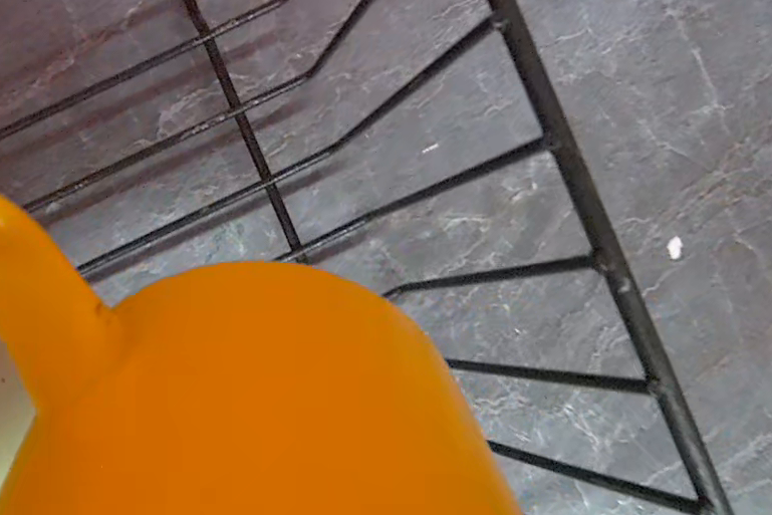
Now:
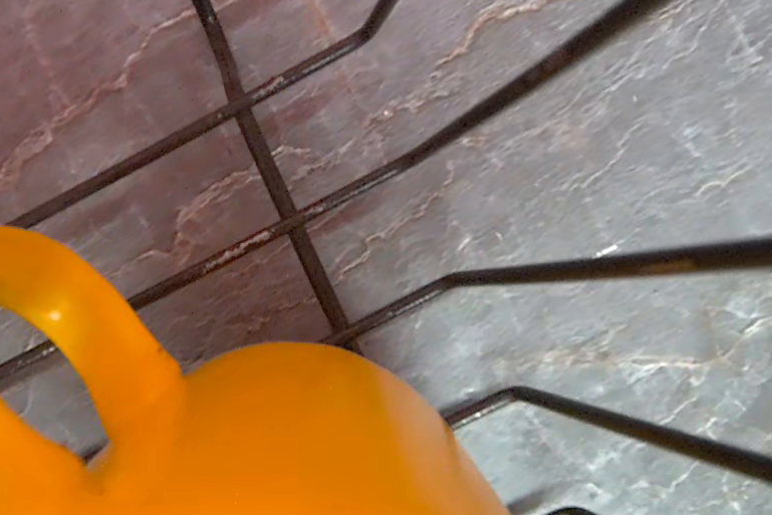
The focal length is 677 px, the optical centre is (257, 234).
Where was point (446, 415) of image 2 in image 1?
[332, 250]
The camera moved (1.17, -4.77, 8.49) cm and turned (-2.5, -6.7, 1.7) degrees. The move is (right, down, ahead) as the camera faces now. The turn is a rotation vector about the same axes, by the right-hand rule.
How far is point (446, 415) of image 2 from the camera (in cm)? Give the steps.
In image 1: (332, 250)
Lens distortion: small, but non-square pixels can throw off triangulation
Estimated depth: about 16.4 cm
